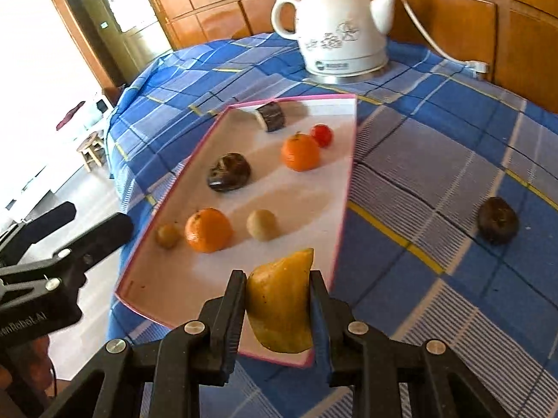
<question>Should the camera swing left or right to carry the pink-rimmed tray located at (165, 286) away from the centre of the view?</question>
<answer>right</answer>
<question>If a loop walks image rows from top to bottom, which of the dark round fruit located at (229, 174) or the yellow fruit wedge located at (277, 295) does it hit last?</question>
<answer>the yellow fruit wedge</answer>
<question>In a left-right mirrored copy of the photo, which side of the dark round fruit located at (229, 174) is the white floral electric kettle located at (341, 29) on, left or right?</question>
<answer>left</answer>
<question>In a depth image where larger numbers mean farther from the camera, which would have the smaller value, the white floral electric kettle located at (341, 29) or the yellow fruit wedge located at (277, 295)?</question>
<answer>the yellow fruit wedge</answer>
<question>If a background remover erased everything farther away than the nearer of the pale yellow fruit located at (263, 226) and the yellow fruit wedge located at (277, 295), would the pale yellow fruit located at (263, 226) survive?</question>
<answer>no</answer>
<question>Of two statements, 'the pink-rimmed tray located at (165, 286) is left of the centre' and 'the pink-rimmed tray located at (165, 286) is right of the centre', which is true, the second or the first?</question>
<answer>the first</answer>
